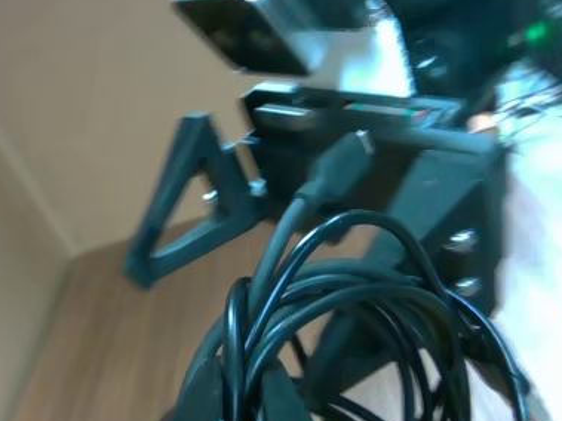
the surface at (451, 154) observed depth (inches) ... 6
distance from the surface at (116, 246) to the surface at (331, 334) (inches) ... 34
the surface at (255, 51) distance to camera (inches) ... 6
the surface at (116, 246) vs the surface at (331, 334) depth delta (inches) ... 31
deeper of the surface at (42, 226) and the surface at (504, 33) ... surface at (42, 226)
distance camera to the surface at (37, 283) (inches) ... 32
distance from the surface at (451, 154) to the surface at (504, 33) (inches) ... 5
